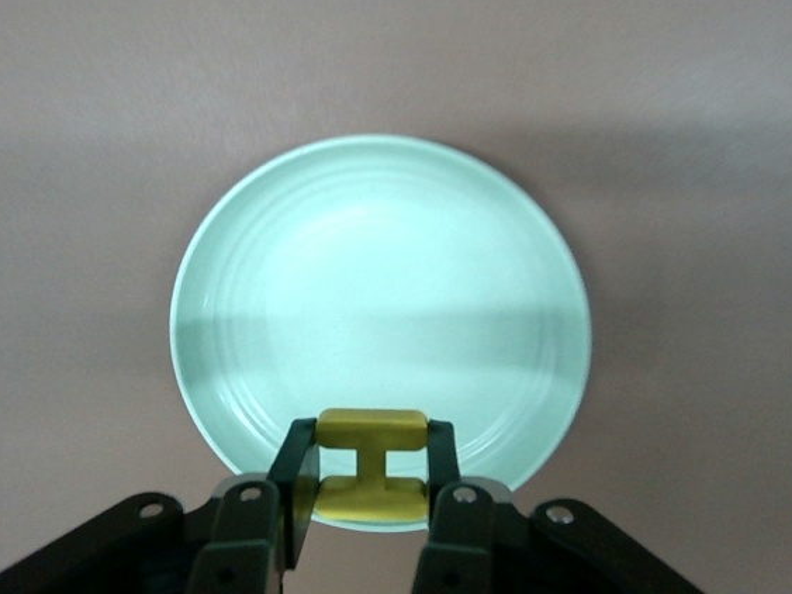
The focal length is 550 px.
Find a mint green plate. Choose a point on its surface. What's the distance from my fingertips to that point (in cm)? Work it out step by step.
Where the fingertips would meet: pixel (371, 468), depth ≈ 16.4 cm
Mint green plate: pixel (374, 270), depth ≈ 27.2 cm
Ahead = object depth − fingertip depth = 27.2 − 16.4 = 10.8 cm
Right of the fingertips ≈ -0.5 cm
Down from the fingertips ≈ -5.8 cm
Distance = √(ahead² + right² + down²) = √(10.8² + (-0.5)² + (-5.8)²) = 12.3 cm
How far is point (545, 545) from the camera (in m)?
0.104
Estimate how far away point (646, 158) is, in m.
0.258
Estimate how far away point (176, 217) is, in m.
0.275
